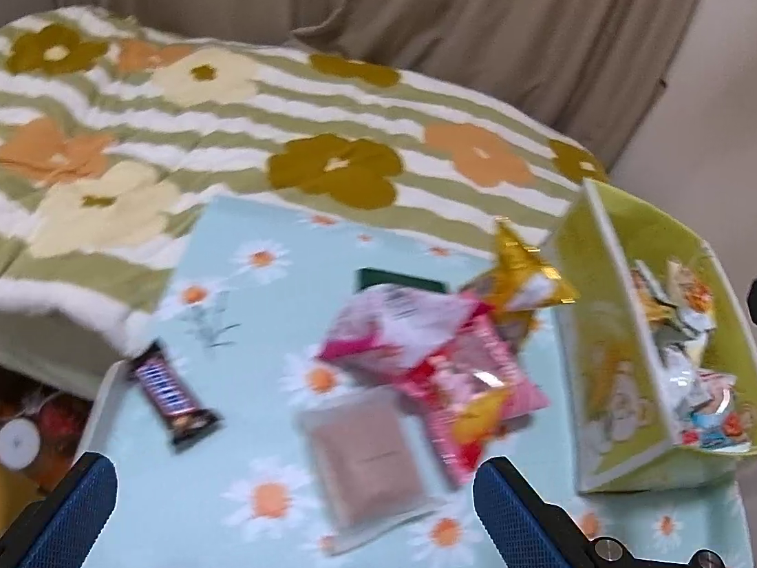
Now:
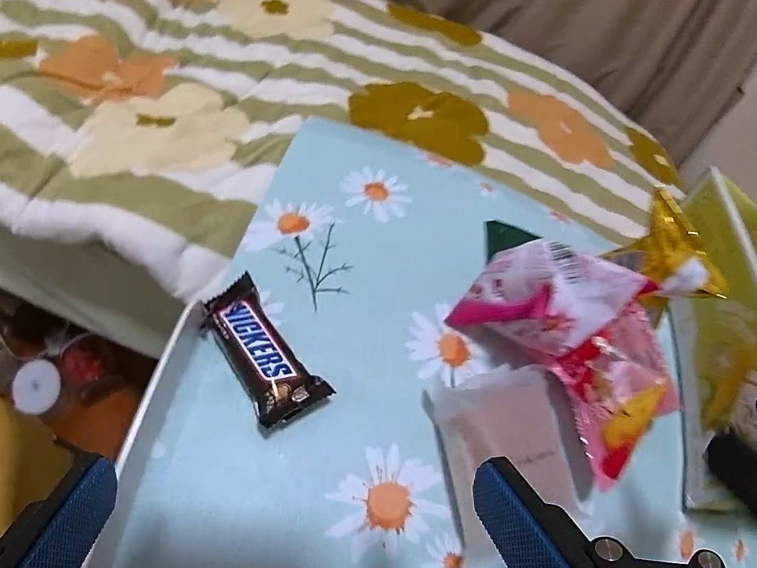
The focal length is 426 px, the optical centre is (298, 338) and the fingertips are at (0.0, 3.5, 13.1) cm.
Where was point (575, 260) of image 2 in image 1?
[407, 298]
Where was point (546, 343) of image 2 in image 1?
[385, 367]
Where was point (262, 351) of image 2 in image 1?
[168, 393]
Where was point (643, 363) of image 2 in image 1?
[486, 372]
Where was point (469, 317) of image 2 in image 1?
[331, 353]
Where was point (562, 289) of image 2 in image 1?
[389, 324]
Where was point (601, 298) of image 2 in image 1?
[435, 325]
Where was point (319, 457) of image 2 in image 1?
[216, 467]
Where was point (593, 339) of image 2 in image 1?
[429, 359]
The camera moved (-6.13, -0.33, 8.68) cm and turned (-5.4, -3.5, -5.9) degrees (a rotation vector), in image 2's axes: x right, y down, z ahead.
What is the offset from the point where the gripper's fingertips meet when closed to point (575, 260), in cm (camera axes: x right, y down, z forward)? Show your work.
Same point in image 1: (407, 298)
Lens distortion: too large to triangulate
Depth by eye ≈ 20.9 cm
Right of the camera ≈ 16.3 cm
Down from the camera ≈ -4.6 cm
Offset = (right, down, depth) - fingertips = (16.3, -4.6, 20.9) - (0.0, 3.5, 13.1) = (16.3, -8.1, 7.8) cm
If I closed now, would that point be between the fingertips? no
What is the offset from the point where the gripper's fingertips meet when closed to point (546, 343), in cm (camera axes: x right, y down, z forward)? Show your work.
Same point in image 1: (385, 367)
Lens distortion: too large to triangulate
Depth by eye ≈ 21.7 cm
Right of the camera ≈ 14.4 cm
Down from the camera ≈ 0.3 cm
Offset = (right, down, depth) - fingertips = (14.4, 0.3, 21.7) - (0.0, 3.5, 13.1) = (14.4, -3.2, 8.6) cm
If I closed now, would that point be between the fingertips? no
